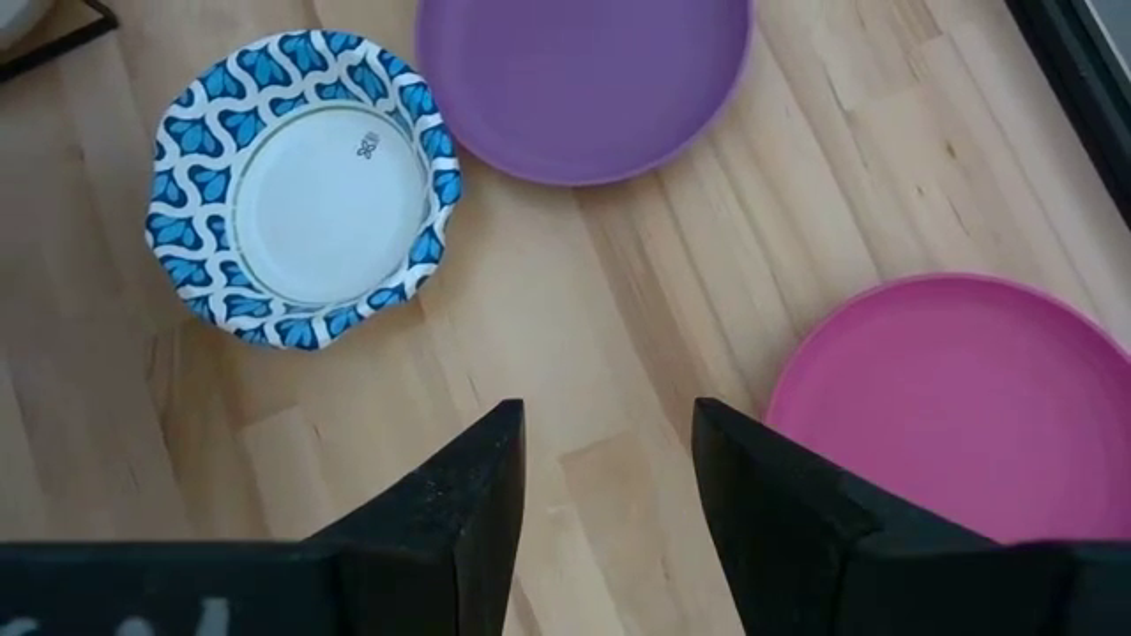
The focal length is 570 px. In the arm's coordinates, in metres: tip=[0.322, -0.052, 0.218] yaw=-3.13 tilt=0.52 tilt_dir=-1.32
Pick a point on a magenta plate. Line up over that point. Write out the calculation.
Magenta plate: pixel (935, 407)
Spot straight below the gripper: (632, 410)
Offset right in the picture ≈ 0.165 m
Offset up in the picture ≈ 0.003 m
Picture right, in the arm's axes = (cos(yaw), sin(yaw)) = (cos(-3.13), sin(-3.13)) = (-1.000, -0.012)
Picture up, in the arm's axes = (-sin(yaw), cos(yaw)) = (0.012, -1.000)
Move = offset right × picture right + offset up × picture up = 0.165 × (-1.000, -0.012) + 0.003 × (0.012, -1.000) = (-0.165, -0.005) m
Target = tip + move = (0.322, -0.052) + (-0.165, -0.005) = (0.157, -0.057) m
Distance to move = √((-0.165)² + (-0.005)²) = 0.165 m
Already lined up (within 0.02 m)? 0.165 ≥ 0.02, so no
